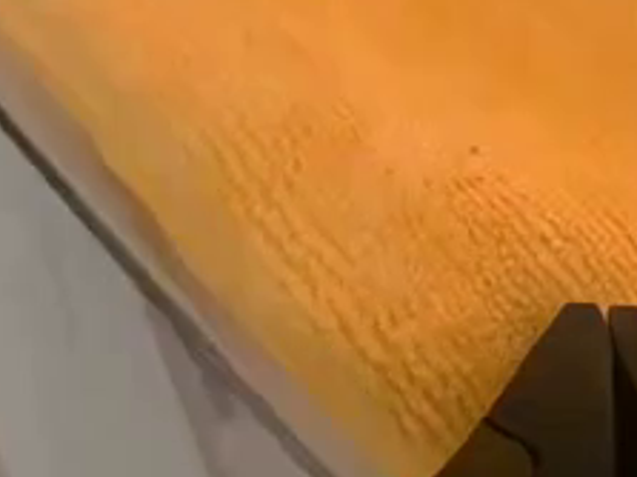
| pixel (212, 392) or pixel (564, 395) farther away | Pixel (212, 392) |
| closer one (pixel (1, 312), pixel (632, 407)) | Pixel (632, 407) |
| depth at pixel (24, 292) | 245 millimeters |
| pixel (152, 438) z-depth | 221 millimeters |
